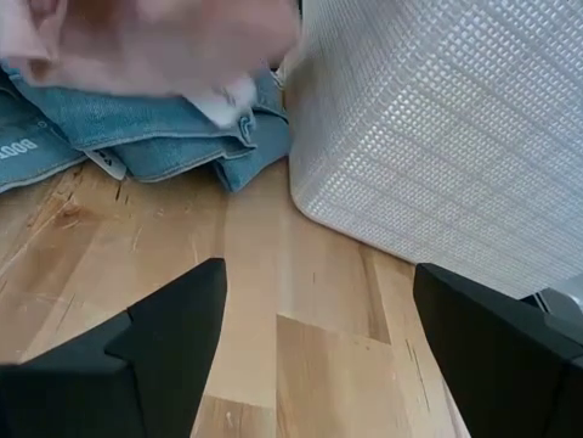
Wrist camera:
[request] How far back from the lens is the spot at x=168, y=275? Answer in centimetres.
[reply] about 20.5 centimetres
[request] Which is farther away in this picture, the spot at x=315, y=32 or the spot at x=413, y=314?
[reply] the spot at x=315, y=32
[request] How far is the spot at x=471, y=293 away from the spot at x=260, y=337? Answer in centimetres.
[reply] about 14.7 centimetres
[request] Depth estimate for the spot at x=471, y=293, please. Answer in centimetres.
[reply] about 8.4 centimetres
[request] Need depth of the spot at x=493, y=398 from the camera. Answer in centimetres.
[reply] about 7.5 centimetres
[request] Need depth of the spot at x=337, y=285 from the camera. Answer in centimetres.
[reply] about 27.3 centimetres
